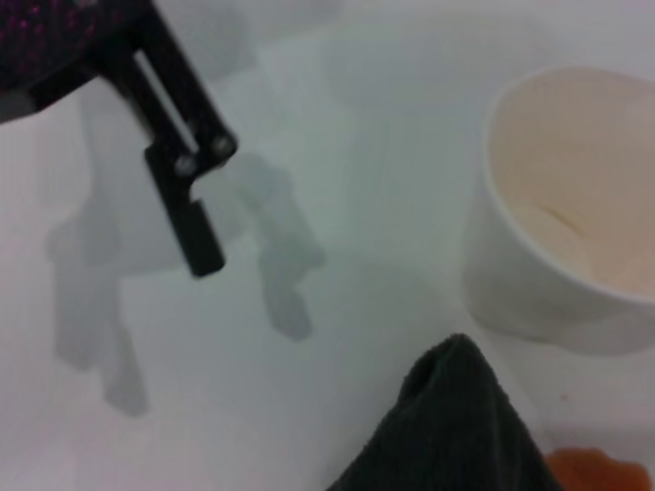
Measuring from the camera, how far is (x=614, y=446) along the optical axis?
22.3 centimetres

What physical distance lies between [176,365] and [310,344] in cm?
4.9

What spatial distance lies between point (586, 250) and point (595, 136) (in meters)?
0.06

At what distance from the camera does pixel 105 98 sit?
25.9 centimetres

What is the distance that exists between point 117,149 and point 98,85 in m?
0.03

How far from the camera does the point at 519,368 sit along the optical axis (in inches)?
9.10

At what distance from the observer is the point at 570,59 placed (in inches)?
11.08

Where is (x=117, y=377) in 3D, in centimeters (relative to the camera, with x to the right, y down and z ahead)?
(-7.7, 4.6, 22.1)

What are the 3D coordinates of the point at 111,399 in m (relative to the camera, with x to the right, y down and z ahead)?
(-0.078, 0.053, 0.218)

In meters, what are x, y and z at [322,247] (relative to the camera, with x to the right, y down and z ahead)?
(-0.005, 0.000, 0.243)

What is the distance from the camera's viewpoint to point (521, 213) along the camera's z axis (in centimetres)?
24.5

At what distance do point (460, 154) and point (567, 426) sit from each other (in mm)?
114

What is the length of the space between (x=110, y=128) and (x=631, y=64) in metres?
0.23

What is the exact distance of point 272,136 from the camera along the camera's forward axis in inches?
10.19

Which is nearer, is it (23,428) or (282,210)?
(23,428)

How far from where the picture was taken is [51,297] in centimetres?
23.0

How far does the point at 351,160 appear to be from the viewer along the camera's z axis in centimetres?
25.7

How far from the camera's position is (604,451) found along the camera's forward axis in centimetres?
22.2

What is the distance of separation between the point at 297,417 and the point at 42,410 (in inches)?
3.45
